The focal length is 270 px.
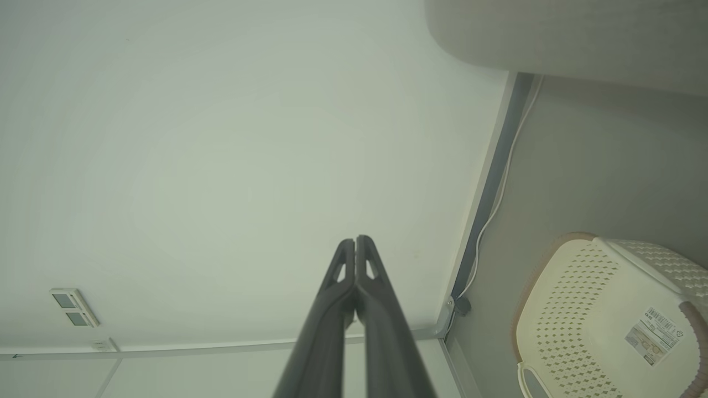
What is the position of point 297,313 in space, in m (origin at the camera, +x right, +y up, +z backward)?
(-0.204, -0.342, -0.997)

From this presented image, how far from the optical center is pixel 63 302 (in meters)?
0.857

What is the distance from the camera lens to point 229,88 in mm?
606

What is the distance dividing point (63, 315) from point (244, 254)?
2.272 feet

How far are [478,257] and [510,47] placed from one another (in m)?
0.777

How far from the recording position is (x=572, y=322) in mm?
517

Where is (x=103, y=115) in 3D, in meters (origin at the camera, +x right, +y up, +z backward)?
(-0.569, 0.238, -0.601)

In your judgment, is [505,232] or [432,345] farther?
[432,345]

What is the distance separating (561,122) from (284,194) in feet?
2.260

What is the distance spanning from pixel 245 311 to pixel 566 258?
93.9cm

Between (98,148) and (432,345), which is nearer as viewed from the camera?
(98,148)

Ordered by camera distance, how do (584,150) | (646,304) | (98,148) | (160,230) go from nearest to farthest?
(646,304) → (584,150) → (98,148) → (160,230)

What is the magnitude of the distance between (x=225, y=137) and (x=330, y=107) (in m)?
0.265

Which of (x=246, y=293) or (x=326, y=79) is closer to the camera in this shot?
(x=326, y=79)

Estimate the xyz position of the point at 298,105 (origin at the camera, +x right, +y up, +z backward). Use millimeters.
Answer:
(-129, 271, -645)

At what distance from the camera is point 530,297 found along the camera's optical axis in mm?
493

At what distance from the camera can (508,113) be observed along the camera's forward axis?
707mm

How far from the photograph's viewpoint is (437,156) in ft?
2.483

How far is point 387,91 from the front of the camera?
0.653m

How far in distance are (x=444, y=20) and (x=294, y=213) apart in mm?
577

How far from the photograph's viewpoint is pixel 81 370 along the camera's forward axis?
36.51 inches

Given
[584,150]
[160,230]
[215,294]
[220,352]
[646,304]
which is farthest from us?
[220,352]

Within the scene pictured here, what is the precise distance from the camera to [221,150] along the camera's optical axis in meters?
0.674
